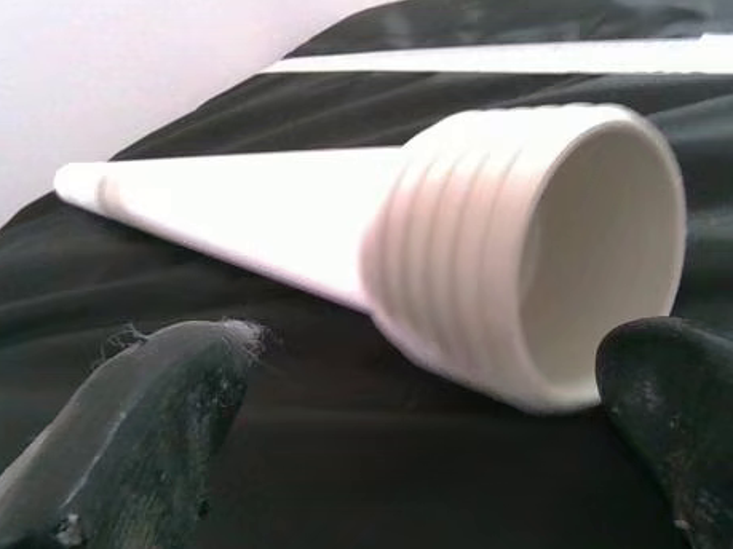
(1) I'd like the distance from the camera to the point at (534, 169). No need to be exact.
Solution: 9 centimetres.
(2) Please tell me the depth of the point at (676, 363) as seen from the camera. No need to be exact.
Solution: 8 centimetres.
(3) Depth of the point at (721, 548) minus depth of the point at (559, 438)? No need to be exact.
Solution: -3 centimetres.
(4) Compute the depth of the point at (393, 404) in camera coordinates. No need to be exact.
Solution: 12 centimetres.
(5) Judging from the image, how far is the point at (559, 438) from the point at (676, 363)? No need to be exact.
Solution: 3 centimetres.
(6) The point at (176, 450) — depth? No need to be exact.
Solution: 7 centimetres.
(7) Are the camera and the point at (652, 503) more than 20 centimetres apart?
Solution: No.
